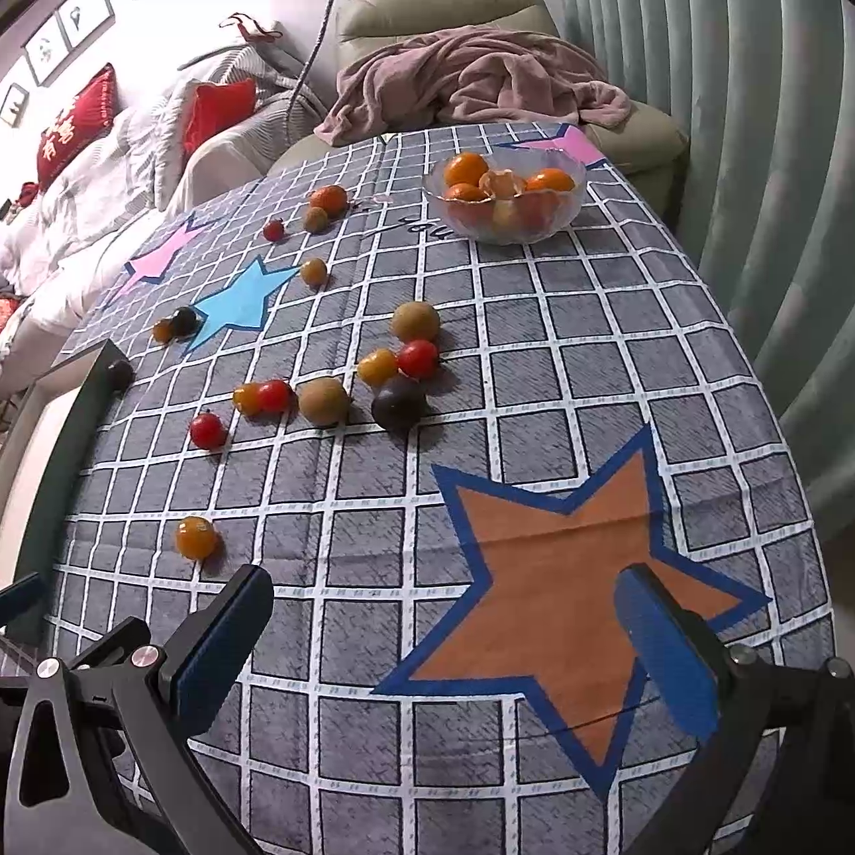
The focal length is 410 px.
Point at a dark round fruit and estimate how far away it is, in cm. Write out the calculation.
Position in the image: (399, 404)
Endpoints: (379, 424), (419, 384)
Span in the image = √((419 − 379)² + (424 − 384)²) = 57 px
Physical span ≈ 2.7 cm
Distance = focal length × physical span ÷ span in the image = 410 × 2.7 ÷ 57 = 19.4 cm
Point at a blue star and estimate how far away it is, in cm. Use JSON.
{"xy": [237, 306], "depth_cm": 30.1}
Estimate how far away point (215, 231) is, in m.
0.426
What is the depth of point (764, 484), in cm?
14.8
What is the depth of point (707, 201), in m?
0.602
